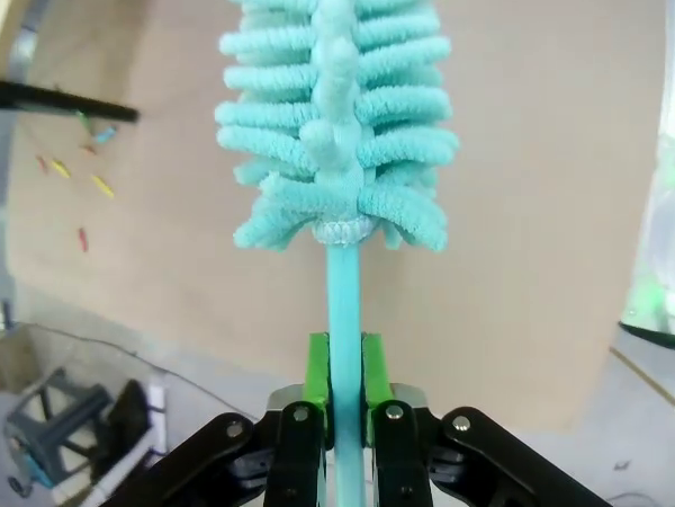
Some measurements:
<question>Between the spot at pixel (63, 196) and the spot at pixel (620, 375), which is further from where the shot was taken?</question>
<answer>spot at pixel (620, 375)</answer>
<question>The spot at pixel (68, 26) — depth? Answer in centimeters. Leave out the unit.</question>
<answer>29.3</answer>
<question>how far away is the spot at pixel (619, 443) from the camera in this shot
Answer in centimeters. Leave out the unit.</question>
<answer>114.4</answer>
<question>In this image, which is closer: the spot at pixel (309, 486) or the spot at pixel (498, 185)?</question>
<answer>spot at pixel (309, 486)</answer>
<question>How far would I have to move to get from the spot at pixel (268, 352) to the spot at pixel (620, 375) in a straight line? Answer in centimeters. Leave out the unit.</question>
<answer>132.8</answer>
